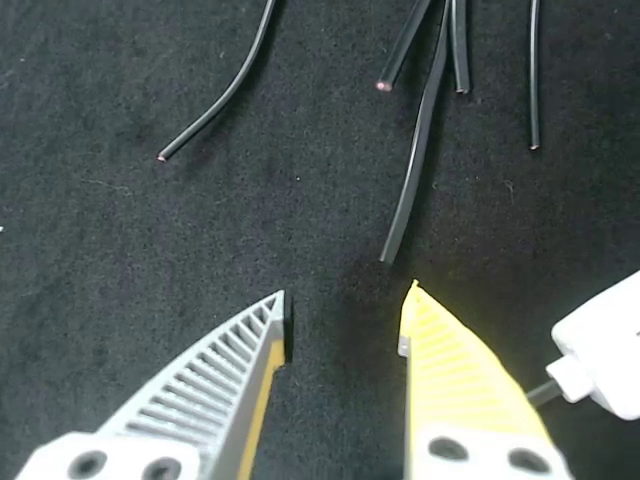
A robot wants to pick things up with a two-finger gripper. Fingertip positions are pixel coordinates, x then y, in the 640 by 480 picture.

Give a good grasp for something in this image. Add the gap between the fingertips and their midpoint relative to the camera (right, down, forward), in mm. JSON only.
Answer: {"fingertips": [[359, 63], [425, 80]], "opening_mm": 23, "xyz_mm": [28, -54, 152]}

